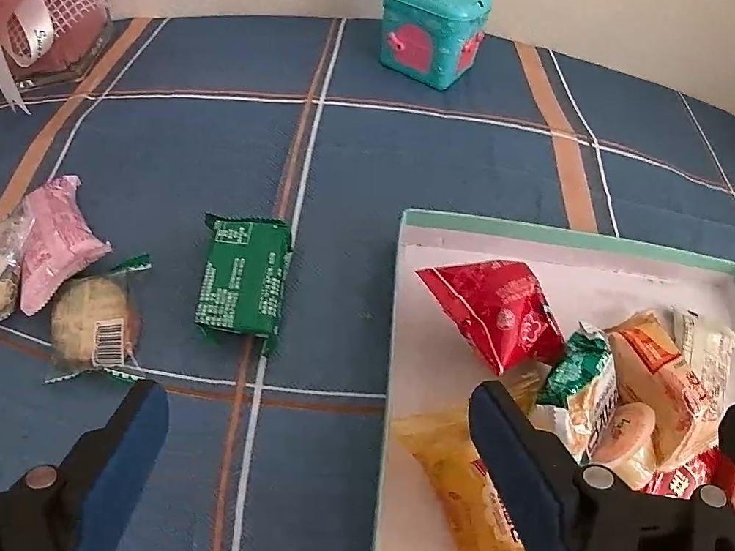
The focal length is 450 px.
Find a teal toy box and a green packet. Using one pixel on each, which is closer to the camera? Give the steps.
Teal toy box: pixel (433, 12), depth: about 30.3 cm
Green packet: pixel (242, 287), depth: about 23.2 cm
Depths: 23.2 < 30.3
Answer: green packet
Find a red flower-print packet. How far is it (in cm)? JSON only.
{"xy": [494, 300], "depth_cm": 19.5}
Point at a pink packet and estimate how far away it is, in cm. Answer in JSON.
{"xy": [59, 247], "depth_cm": 22.9}
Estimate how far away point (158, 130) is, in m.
0.329
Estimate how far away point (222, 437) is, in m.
0.214
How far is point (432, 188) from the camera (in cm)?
29.7
